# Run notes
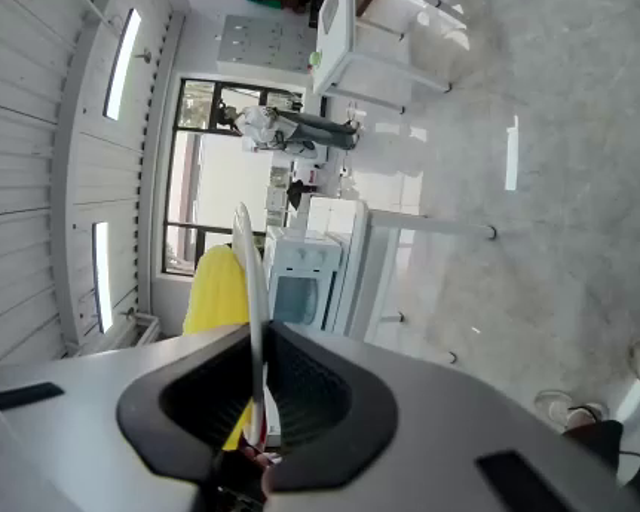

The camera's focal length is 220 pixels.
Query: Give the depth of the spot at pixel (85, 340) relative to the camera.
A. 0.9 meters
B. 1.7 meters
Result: B
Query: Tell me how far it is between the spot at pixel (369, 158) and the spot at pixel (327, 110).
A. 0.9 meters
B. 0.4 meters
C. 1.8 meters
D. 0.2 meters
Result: C
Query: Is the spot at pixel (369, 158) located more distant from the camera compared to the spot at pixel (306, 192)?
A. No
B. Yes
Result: A
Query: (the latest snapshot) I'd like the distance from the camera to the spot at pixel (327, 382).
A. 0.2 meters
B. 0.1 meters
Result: B
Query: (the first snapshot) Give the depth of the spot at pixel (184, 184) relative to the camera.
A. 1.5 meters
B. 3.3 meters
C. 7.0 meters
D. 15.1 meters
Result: B
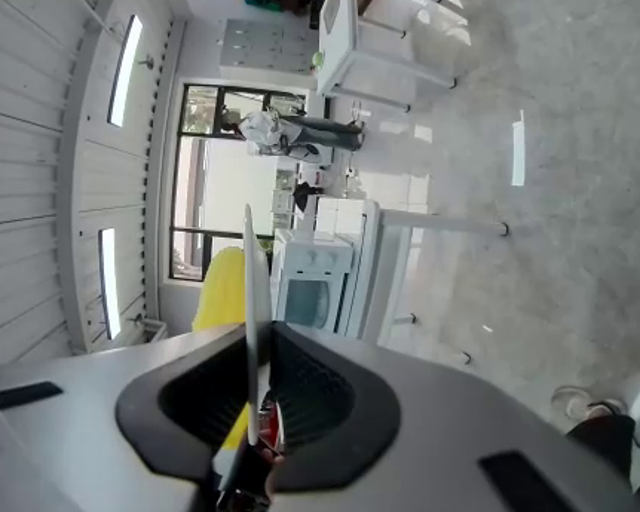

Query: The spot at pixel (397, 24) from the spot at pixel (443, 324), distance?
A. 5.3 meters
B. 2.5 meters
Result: B
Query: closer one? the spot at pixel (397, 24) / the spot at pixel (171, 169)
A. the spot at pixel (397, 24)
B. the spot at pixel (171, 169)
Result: A
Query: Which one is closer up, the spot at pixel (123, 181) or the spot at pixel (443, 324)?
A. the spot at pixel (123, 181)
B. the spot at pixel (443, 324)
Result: B
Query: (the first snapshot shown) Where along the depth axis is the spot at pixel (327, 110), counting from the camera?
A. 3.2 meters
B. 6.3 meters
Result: A
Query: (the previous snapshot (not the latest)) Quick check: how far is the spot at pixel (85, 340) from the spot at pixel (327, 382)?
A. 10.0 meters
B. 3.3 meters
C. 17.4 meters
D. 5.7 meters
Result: B
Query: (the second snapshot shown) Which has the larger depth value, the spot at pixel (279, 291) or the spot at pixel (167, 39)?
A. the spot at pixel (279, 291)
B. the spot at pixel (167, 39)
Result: B
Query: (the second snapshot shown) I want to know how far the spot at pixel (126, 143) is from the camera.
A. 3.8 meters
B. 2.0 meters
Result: B
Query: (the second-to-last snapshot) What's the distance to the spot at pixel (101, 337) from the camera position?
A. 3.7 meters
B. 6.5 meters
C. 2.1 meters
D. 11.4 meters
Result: C
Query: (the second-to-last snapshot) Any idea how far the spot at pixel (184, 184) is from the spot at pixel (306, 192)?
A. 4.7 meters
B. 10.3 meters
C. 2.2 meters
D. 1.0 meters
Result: C
